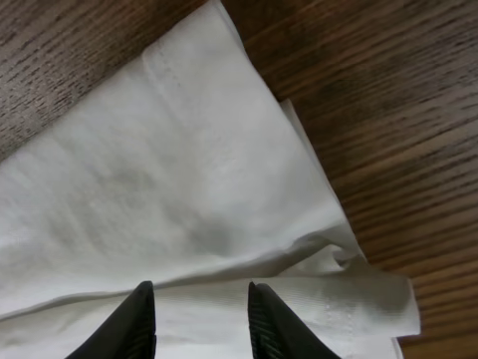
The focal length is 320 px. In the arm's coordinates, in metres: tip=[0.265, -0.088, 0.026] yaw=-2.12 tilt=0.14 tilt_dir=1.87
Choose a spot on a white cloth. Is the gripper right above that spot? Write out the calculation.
White cloth: pixel (166, 190)
Where the gripper would land: (217, 226)
Gap right in the picture ≈ -0.019 m
Gap up in the picture ≈ 0.013 m
Picture right, in the arm's axes = (cos(yaw), sin(yaw)) = (cos(-2.12), sin(-2.12)) = (-0.522, -0.853)
Picture up, in the arm's axes = (-sin(yaw), cos(yaw)) = (0.853, -0.522)
Move = gap right × picture right + gap up × picture up = -0.019 × (-0.522, -0.853) + 0.013 × (0.853, -0.522) = (0.021, 0.009) m
Target = tip + move = (0.265, -0.088) + (0.021, 0.009) = (0.286, -0.079) m
Length of the move = √(0.021² + 0.009²) = 0.023 m
Lined up (within 0.02 m)? 0.023 ≥ 0.02, so no
